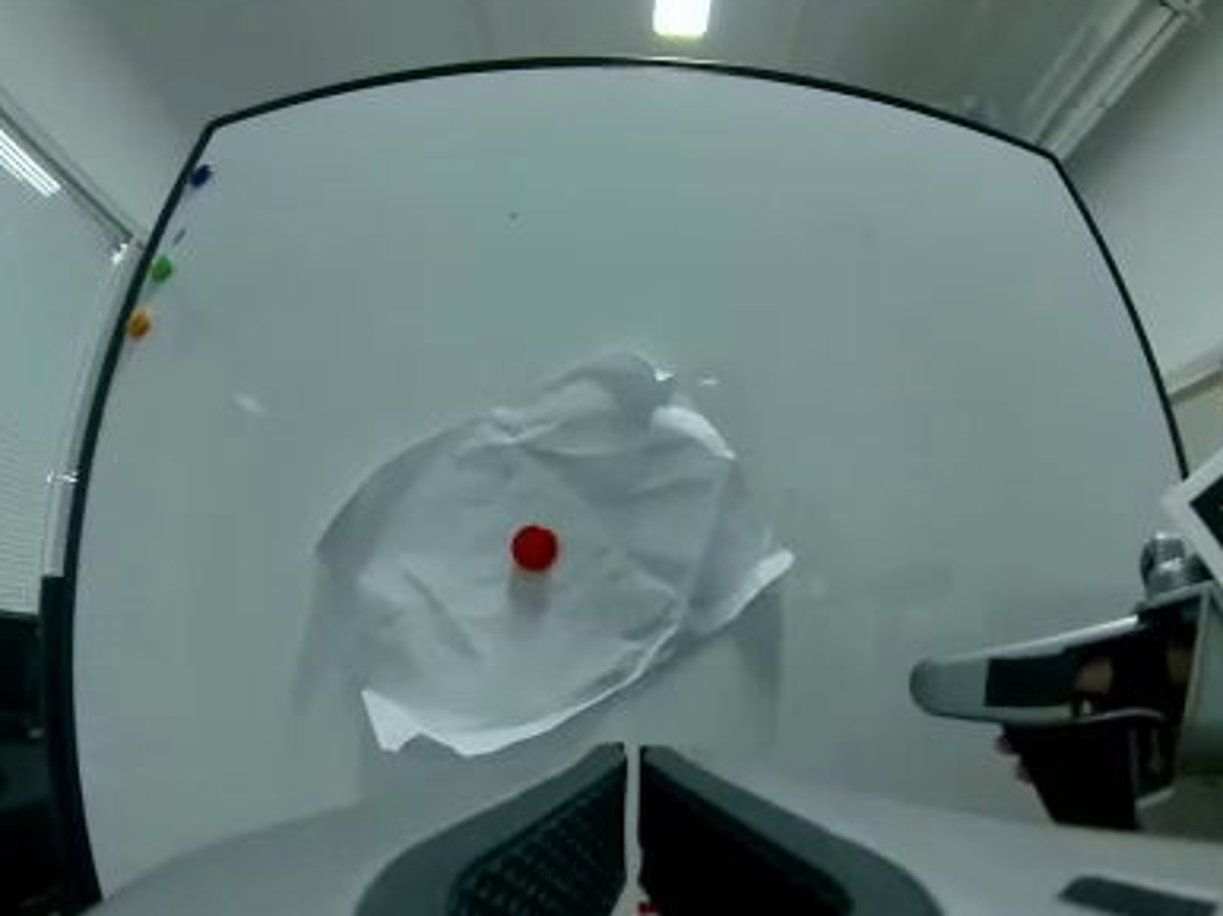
What length does the paper at x=476, y=651 have? Answer in a sentence.
The true length of the paper at x=476, y=651, not its pixel size, is 0.298 m.
Looking at the paper at x=476, y=651, how wide is it? Answer in a sentence.
The breadth of the paper at x=476, y=651 is about 0.212 m.
what depth is the red magnet at
Answer in a sentence.
Relative to the camera, the red magnet sits at a depth of 0.310 m.
